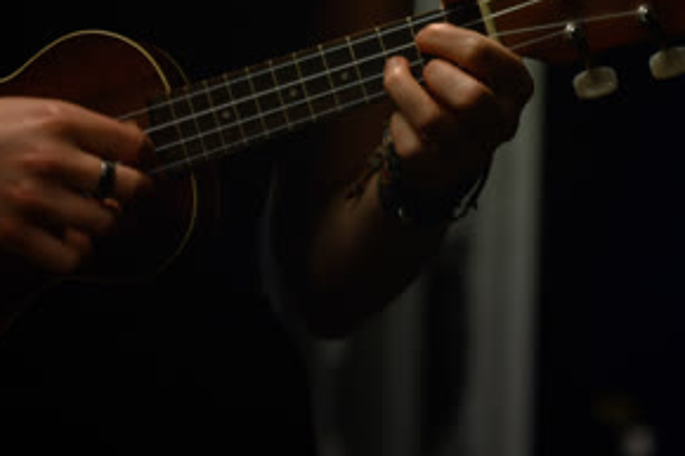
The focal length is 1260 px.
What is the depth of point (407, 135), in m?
0.650
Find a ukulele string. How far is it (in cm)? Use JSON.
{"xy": [279, 109], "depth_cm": 67.3}
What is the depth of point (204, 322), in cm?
71.0
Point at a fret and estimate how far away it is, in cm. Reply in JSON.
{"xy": [225, 112], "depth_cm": 67.9}
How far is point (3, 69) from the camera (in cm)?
70.7
